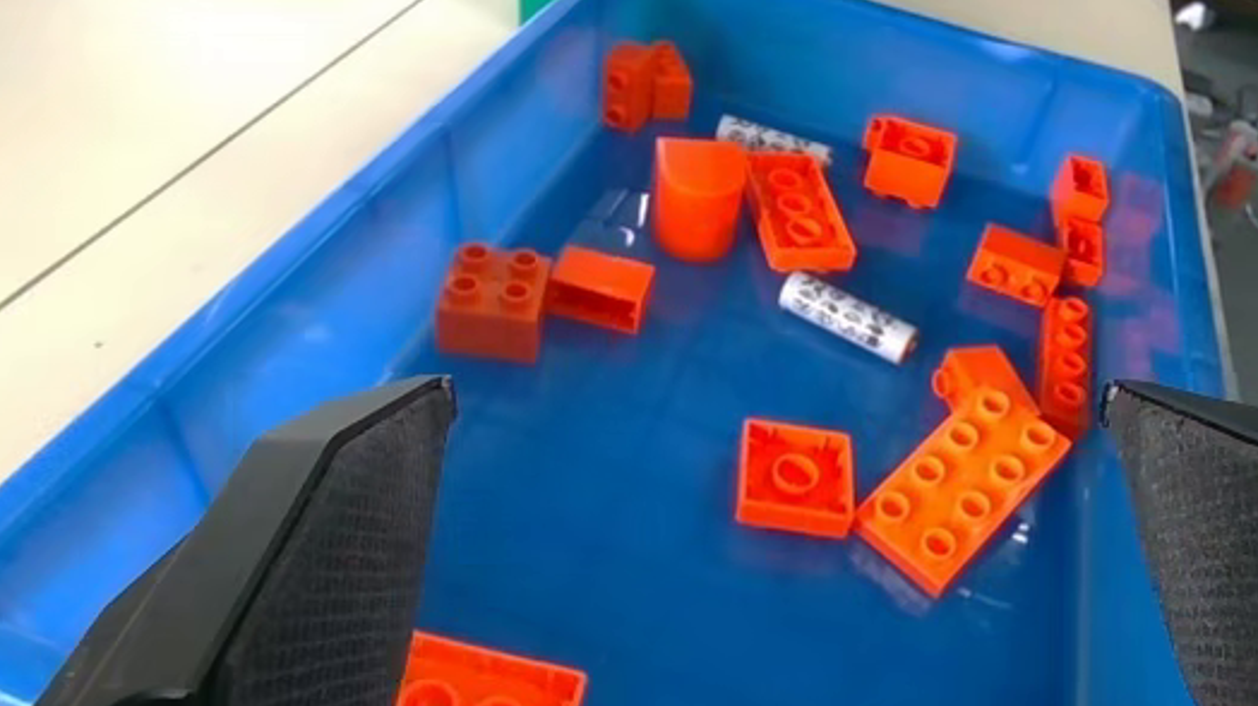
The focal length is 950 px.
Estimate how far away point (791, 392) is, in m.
0.286
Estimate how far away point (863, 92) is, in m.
0.386
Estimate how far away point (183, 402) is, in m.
0.190
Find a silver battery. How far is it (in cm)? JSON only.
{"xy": [829, 308], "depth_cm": 30.2}
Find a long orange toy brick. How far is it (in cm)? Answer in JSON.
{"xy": [947, 500], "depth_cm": 24.8}
